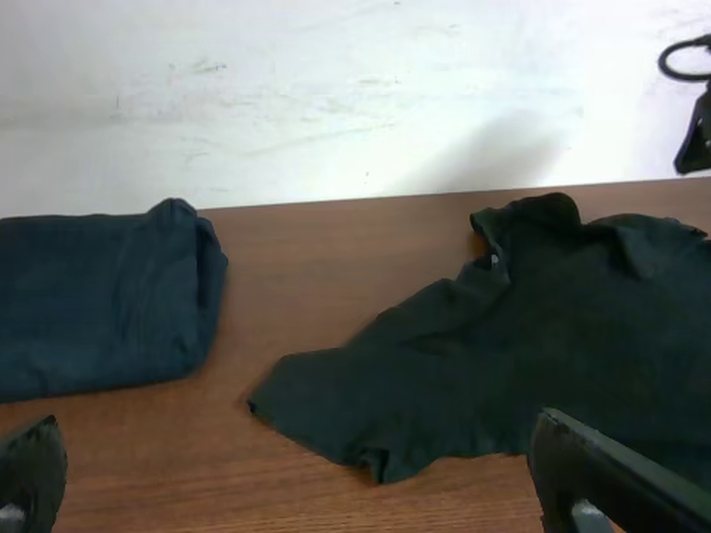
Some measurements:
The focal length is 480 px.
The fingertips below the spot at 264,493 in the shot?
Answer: No.
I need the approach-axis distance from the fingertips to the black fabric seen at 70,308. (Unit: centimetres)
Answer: 24.6 cm.
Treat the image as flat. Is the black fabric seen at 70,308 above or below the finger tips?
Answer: Above.
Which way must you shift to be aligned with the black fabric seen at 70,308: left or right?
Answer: Left.
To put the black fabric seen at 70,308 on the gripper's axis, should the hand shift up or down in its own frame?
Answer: Down.
